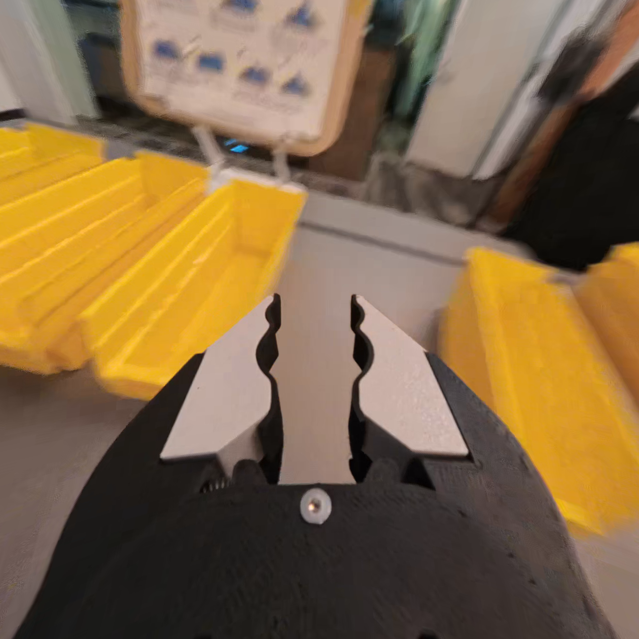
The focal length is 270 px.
viewer distance to the spot at (632,487)	20 cm
the spot at (493,439) observed depth	7 cm
the spot at (98,305) depth value	19 cm
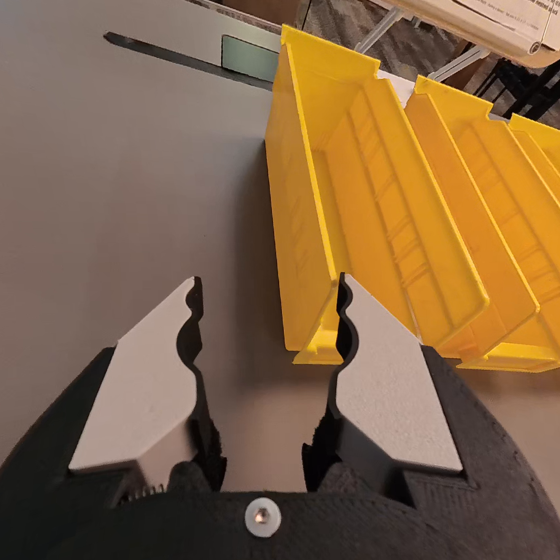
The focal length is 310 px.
viewer distance to the spot at (150,449)	6 cm
the spot at (486,110) observed depth	38 cm
the spot at (150,471) depth value	6 cm
